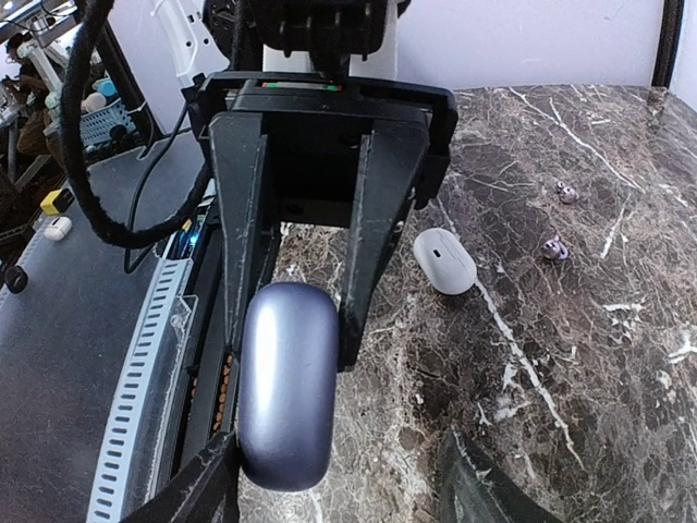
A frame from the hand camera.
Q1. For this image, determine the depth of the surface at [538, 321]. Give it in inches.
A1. Approximately 10.1 in

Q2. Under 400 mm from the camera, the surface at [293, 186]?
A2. Yes

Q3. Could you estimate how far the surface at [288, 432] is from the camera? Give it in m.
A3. Approximately 0.085 m

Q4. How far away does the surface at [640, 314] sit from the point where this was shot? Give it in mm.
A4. Approximately 234 mm

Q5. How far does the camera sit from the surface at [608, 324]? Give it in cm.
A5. Approximately 23.8 cm

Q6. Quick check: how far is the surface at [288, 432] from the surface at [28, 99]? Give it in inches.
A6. Approximately 135.5 in

